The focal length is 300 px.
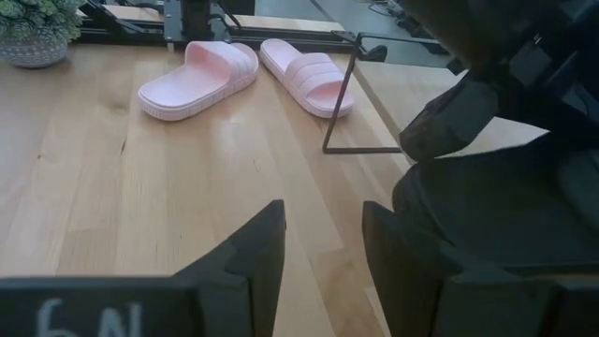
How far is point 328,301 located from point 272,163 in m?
0.197

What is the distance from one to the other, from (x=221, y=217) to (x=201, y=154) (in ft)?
0.348

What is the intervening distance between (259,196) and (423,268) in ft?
1.055

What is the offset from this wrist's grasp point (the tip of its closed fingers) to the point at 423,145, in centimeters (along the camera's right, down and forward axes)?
(5.9, -3.1, 5.9)

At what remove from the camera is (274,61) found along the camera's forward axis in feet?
1.883

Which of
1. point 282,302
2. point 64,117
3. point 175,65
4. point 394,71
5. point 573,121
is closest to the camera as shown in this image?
point 573,121

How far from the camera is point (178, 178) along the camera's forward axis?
0.375 metres

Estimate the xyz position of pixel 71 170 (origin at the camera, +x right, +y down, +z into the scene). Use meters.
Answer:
(-0.266, 0.004, 0.354)

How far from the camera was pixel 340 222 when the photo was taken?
37.2 cm

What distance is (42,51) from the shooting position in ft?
1.469

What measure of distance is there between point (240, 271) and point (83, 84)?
0.541m

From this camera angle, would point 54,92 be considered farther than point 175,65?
No

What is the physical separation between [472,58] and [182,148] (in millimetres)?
351

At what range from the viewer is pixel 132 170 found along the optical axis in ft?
1.215

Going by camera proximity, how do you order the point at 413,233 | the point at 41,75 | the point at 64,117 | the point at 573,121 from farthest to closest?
the point at 41,75, the point at 64,117, the point at 573,121, the point at 413,233

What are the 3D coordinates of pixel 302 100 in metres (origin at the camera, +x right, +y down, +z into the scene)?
(0.008, -0.114, 0.518)

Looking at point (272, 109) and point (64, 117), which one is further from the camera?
point (272, 109)

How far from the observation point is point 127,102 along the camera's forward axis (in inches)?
18.01

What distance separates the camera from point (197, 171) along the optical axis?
388 mm

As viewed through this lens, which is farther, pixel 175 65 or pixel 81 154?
pixel 175 65

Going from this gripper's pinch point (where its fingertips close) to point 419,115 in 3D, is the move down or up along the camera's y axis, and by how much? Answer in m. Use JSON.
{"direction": "up", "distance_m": 0.047}

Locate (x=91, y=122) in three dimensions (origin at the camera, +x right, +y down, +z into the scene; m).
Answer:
(-0.284, -0.063, 0.415)

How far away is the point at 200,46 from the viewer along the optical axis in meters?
0.494

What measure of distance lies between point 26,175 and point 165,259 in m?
0.195

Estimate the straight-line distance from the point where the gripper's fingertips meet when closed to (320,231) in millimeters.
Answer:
255

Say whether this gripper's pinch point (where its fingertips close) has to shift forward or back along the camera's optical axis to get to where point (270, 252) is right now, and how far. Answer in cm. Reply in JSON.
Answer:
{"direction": "back", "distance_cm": 3.7}

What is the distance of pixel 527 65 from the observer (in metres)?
0.157
